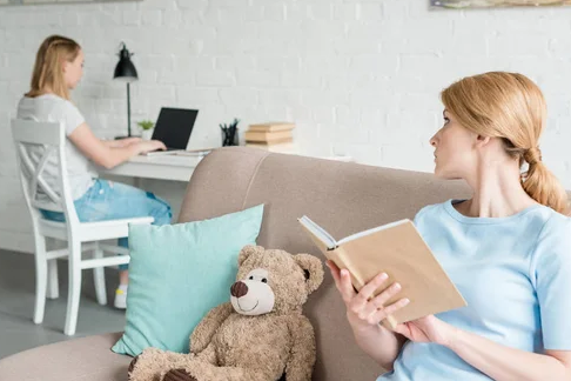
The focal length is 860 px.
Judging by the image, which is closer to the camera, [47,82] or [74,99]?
[47,82]

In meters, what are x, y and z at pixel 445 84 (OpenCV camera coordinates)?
(0.65, -0.43, 3.46)

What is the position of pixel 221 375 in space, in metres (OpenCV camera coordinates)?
(-0.14, 0.40, 1.85)

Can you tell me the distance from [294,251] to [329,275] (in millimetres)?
124

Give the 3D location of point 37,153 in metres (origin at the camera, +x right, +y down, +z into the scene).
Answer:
(-1.08, -0.16, 3.76)

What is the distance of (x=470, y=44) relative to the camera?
3.36 metres

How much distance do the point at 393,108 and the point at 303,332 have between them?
72.7 inches

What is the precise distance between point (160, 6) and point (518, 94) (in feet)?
10.2

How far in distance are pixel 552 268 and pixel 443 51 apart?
7.03 feet

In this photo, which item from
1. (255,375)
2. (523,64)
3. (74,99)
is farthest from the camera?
(74,99)

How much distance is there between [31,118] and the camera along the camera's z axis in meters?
3.88

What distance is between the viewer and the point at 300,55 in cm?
388

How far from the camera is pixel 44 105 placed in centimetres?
382

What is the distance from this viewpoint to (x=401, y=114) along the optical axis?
11.8ft

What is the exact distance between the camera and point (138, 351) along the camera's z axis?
2113mm

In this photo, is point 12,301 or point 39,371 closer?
point 39,371

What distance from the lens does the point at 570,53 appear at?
10.3 feet

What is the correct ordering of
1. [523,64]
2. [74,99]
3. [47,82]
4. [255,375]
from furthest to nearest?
[74,99] → [47,82] → [523,64] → [255,375]

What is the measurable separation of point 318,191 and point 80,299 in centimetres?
245

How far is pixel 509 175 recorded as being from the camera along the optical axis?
1.58 meters

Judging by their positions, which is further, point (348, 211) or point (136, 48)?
point (136, 48)

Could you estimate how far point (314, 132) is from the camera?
3.87m

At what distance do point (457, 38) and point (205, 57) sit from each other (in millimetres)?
1349
